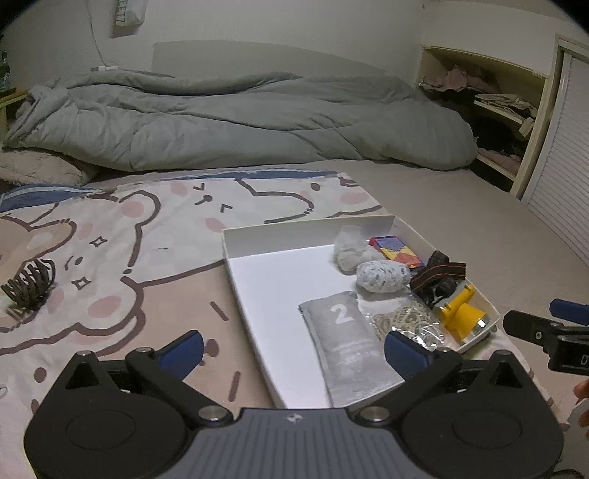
Which is more close to camera, the spot at pixel (303, 316) or the bear-print blanket at (147, 228)?
Answer: the spot at pixel (303, 316)
From where the camera is, is the spot at pixel (363, 85) the more distant one compared to the spot at pixel (178, 308)?
Answer: yes
The spot at pixel (440, 165) and the spot at pixel (145, 376): which one is nearer to the camera?
Answer: the spot at pixel (145, 376)
Estimate how far from the lens the spot at pixel (406, 290) is. (in mm) Roughly is fine.
Answer: 371 millimeters
Range to the spot at pixel (104, 264), in mm? Roughly is fine.
Answer: 354 millimeters
